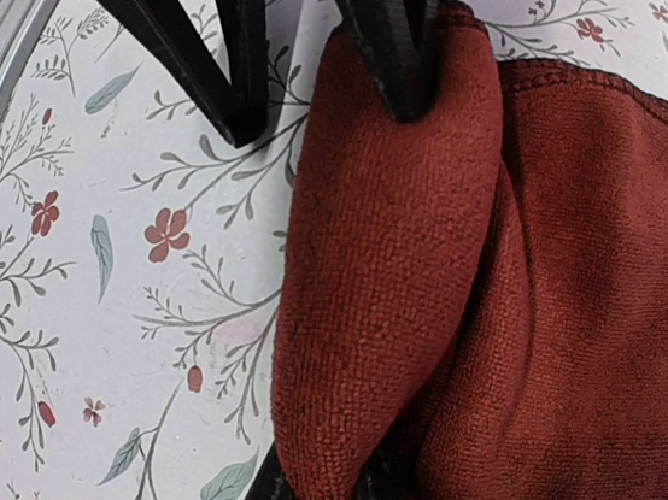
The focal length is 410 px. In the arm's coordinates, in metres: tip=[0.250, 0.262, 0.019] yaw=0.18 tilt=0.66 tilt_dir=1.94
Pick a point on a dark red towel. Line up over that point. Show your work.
Dark red towel: pixel (493, 301)
Where the gripper would land: (333, 435)
Gap right in the image ≈ 0.043 m
Gap up in the image ≈ 0.037 m
Image right, in the arm's axes = (cos(yaw), sin(yaw)) = (cos(0.18), sin(0.18)) = (0.984, 0.179)
Image up, in the arm's axes = (-sin(yaw), cos(yaw)) = (-0.179, 0.984)
Move = gap right × image right + gap up × image up = 0.043 × (0.984, 0.179) + 0.037 × (-0.179, 0.984) = (0.036, 0.044) m
Goal = tip + move = (0.250, 0.262) + (0.036, 0.044) = (0.286, 0.306) m
Distance to move = √(0.036² + 0.044²) = 0.057 m
Lined up before the move (within 0.02 m)? 0.057 ≥ 0.02, so no
